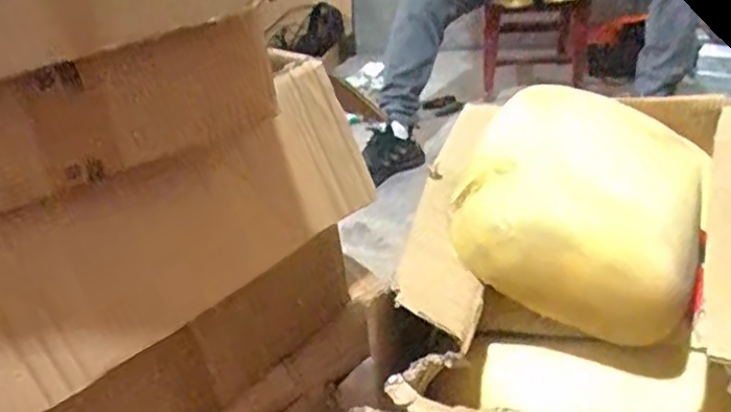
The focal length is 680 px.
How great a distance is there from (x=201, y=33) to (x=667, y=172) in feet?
1.651

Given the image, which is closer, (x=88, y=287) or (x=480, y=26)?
(x=88, y=287)

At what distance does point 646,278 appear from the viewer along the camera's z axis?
0.639 meters

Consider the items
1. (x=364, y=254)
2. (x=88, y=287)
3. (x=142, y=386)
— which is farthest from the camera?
(x=364, y=254)

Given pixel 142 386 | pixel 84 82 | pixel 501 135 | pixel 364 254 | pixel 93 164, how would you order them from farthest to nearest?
pixel 364 254
pixel 501 135
pixel 142 386
pixel 93 164
pixel 84 82

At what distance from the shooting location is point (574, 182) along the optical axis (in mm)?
686

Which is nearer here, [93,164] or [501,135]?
[93,164]

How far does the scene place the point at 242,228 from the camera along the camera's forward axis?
2.060ft

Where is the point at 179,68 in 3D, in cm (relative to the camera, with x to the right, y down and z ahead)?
(-13.4, -9.9, 48.6)

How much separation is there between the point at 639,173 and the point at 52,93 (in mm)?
552

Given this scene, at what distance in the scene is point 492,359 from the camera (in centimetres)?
70.0

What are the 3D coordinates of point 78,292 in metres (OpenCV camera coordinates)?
(-0.239, 0.072, 0.565)

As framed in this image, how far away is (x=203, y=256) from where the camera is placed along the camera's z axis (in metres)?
0.612

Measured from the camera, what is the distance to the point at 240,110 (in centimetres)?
56.3

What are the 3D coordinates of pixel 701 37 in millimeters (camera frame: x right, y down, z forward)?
(941, -473, 1898)

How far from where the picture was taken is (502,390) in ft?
2.263

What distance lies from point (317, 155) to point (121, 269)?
198 millimetres

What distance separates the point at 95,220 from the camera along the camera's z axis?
1.726ft

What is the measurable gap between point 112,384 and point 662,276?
1.698ft

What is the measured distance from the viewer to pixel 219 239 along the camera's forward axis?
616 millimetres

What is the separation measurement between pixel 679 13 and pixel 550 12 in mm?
389

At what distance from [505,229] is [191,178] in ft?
0.983
